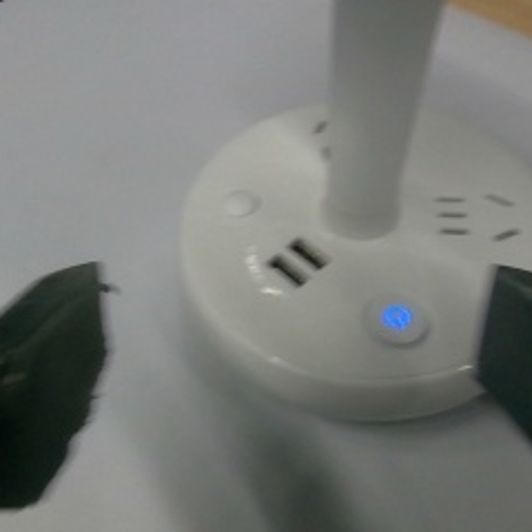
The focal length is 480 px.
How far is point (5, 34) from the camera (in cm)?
30.2
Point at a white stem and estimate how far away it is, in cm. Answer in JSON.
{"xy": [382, 27], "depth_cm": 9.4}
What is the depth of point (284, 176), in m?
0.162
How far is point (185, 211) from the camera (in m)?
0.159
